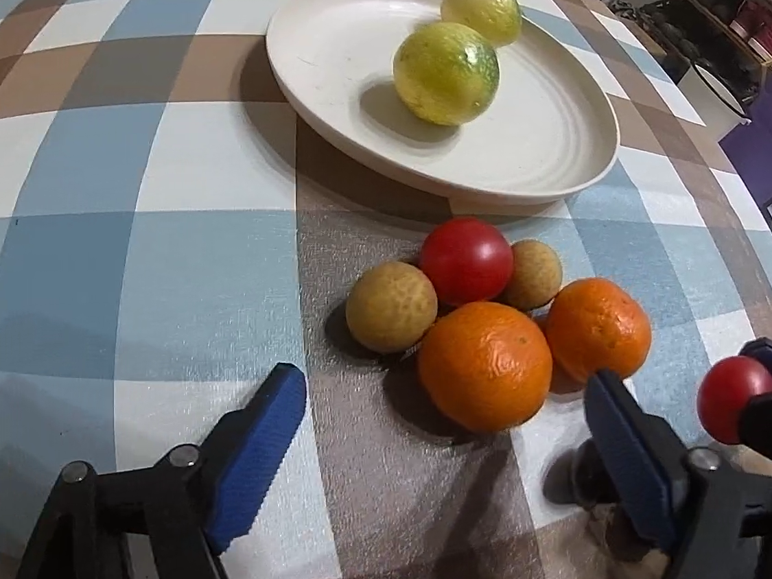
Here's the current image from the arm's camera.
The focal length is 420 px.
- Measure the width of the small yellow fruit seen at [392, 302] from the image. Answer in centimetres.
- Best guess: 2.5 cm.
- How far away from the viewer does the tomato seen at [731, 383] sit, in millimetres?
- About 102 mm.
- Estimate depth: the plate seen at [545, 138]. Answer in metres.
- About 0.228 m.
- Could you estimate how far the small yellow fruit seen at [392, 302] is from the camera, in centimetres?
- The small yellow fruit seen at [392, 302] sits about 12.1 cm away.
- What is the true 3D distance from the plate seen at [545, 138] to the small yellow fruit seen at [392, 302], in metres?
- roughly 0.151 m
